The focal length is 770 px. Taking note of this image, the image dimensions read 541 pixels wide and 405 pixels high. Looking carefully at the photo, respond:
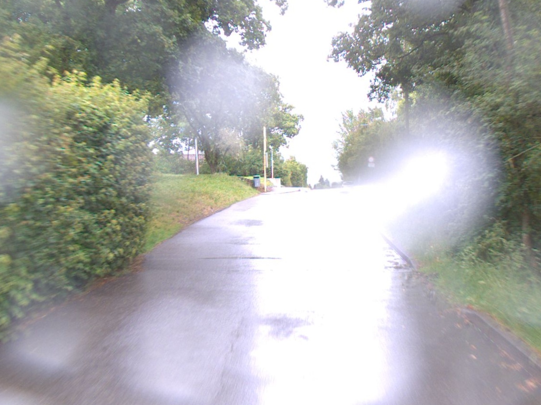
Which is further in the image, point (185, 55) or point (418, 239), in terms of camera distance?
point (185, 55)

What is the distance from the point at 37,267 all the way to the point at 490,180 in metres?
5.36

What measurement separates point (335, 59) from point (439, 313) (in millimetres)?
10627

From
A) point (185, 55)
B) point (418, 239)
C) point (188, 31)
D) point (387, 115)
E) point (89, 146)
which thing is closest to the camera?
point (89, 146)

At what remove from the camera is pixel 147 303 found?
8.82 metres

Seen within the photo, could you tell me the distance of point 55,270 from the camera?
8056 mm

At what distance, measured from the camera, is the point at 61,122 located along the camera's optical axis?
8.34 meters

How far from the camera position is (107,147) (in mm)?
9589

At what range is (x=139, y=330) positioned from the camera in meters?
7.28

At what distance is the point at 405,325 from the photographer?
7.56m

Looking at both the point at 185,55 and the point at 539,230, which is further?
the point at 185,55

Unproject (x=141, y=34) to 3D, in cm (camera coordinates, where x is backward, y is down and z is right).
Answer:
(-1712, -358, -286)

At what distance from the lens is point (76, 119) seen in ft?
30.3

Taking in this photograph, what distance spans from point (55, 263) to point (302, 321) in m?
2.60

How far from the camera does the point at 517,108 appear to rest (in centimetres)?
946

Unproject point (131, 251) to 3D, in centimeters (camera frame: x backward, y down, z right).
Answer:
(-1210, 73, -215)

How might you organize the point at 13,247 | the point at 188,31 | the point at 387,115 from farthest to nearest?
1. the point at 387,115
2. the point at 188,31
3. the point at 13,247

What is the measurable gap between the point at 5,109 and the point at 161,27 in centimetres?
1053

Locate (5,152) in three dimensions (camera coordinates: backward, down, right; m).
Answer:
(-6.84, -0.42, -2.33)

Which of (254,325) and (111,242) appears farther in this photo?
(111,242)

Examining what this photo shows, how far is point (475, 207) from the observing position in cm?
1086

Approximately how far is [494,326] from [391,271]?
4.41 metres

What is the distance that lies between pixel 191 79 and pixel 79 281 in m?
13.2
